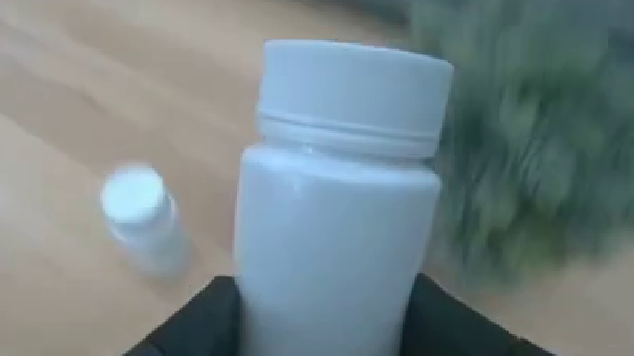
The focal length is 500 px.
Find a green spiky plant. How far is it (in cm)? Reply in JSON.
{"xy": [565, 127], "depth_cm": 20.1}
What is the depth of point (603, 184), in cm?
20.9
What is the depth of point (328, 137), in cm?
8.1
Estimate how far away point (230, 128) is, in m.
0.376
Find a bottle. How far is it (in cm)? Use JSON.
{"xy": [340, 185], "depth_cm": 8.0}
